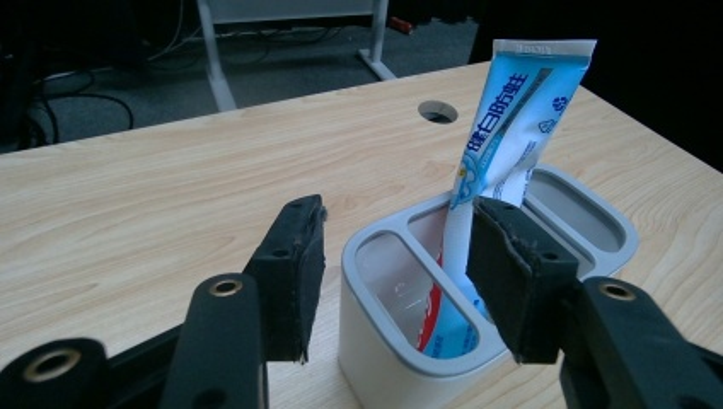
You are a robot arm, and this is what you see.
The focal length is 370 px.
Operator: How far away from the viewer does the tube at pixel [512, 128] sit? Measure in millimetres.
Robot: Maybe 162 mm.
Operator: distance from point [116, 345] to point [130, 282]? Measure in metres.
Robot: 0.047 m or so.
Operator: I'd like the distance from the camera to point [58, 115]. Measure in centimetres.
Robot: I'd estimate 134.1 cm.
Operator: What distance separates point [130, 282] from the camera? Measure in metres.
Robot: Close to 0.267 m.
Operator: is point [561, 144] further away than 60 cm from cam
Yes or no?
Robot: no
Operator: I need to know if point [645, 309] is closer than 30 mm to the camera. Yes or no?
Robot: no
